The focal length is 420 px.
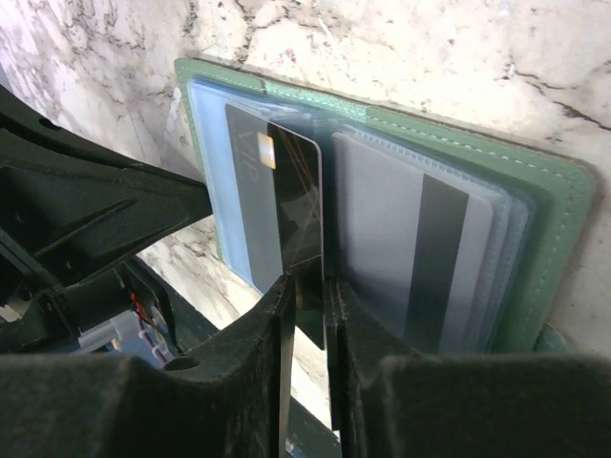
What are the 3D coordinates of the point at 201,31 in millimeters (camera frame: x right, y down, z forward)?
(-40, -76, 162)

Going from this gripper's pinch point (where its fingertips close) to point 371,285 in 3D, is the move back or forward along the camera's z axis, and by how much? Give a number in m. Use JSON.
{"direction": "back", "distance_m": 0.019}

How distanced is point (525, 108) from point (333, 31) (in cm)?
5.7

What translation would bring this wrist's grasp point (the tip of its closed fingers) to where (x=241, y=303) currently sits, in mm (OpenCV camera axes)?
(-41, 26, 102)

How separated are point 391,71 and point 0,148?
15.6 cm

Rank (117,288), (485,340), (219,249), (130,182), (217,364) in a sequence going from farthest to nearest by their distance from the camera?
(117,288)
(219,249)
(130,182)
(485,340)
(217,364)

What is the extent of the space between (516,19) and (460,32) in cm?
1.2

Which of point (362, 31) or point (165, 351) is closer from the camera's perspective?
point (362, 31)

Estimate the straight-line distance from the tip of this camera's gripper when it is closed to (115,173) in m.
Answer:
0.106

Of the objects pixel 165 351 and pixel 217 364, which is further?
pixel 165 351

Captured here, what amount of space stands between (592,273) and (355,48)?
0.080 meters

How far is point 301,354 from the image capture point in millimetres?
215

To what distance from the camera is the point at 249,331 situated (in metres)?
0.092

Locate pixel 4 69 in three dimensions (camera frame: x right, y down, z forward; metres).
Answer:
(-0.364, -0.194, 0.522)

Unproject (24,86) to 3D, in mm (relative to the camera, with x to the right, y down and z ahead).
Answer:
(-310, -158, 475)

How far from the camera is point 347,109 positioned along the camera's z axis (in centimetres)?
12.0

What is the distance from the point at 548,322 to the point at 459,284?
2.4 cm

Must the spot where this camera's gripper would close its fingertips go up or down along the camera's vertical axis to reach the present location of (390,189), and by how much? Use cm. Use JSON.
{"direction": "up", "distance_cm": 3.0}

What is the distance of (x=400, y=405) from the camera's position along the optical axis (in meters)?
0.031

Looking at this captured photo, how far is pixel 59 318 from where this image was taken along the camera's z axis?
1.305 ft

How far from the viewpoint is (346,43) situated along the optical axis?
11.2cm

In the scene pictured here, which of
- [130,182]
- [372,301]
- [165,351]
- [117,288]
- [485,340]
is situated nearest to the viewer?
[485,340]

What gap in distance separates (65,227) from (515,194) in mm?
189

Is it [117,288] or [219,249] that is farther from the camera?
[117,288]

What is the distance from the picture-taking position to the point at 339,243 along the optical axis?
5.36 inches

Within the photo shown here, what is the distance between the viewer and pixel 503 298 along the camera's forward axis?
0.317ft

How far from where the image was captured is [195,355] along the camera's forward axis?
0.078 m
